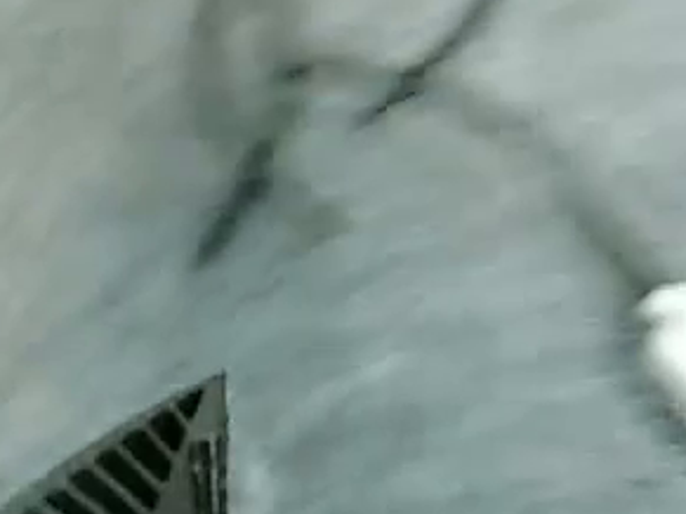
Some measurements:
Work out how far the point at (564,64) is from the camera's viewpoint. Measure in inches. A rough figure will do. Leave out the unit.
11
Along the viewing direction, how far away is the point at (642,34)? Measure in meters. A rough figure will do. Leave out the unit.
0.29
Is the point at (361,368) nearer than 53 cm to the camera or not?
yes
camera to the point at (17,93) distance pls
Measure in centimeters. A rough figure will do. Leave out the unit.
31
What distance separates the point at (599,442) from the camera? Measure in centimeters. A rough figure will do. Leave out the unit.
25
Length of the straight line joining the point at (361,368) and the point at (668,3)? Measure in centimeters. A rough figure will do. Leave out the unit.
13
